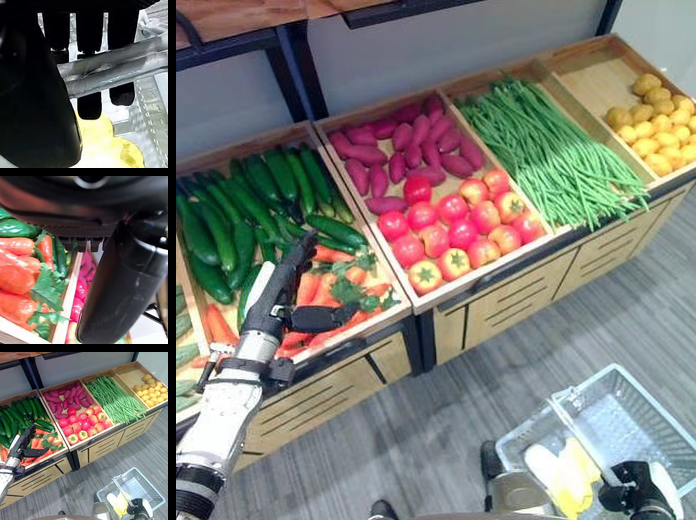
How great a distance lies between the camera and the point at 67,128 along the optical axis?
9.3cm

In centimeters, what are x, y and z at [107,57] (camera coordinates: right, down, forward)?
(1.1, -1.3, 10.2)

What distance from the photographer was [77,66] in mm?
101

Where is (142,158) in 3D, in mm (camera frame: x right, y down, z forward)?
(104, 133, 390)

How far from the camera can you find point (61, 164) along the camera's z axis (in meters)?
0.109

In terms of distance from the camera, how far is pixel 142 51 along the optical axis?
0.103 m

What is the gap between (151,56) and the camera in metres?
0.104

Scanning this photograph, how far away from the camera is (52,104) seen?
81mm

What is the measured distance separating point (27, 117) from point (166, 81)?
0.197m

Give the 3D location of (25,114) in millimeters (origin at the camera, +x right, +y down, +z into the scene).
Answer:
(-21, 11, 76)

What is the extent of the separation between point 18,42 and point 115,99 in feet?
0.280

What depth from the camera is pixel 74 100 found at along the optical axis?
0.129 meters

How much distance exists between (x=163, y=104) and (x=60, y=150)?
0.550 ft

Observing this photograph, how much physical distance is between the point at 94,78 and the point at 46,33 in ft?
0.108

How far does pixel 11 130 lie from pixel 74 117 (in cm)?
3.0

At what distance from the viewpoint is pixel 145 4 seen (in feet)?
0.229

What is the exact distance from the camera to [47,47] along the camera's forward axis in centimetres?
7.4
